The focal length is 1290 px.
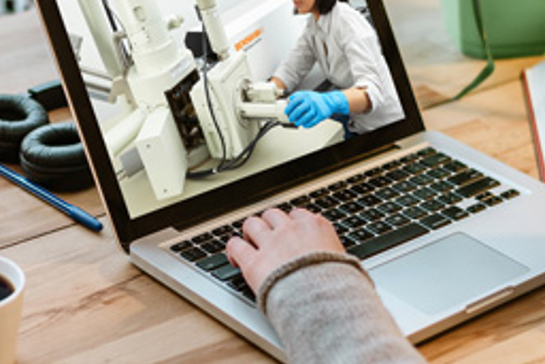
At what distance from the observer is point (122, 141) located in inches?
44.1

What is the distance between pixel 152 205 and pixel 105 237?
7 cm

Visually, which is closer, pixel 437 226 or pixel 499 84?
pixel 437 226

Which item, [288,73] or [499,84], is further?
[499,84]

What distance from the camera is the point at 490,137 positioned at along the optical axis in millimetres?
1372

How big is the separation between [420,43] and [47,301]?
26.6 inches

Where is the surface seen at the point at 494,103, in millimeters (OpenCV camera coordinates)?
(248, -88, 1448)

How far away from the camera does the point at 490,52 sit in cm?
153

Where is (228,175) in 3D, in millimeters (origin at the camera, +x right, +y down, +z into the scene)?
(-40, -6, 1181)

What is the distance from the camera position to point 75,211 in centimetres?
121

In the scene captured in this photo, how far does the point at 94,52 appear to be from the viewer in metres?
1.12

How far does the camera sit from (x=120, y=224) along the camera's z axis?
1.13 m

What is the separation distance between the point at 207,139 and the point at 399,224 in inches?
7.4

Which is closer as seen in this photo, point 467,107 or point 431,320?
point 431,320

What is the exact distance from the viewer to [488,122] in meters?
1.40

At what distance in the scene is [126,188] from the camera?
1.13 metres

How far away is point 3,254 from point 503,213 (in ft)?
1.50

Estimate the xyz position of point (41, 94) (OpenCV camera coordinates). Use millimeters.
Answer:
(-247, -93, 1372)

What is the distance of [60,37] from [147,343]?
0.28 m

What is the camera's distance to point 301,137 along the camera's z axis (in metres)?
1.22

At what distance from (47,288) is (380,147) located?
37 centimetres
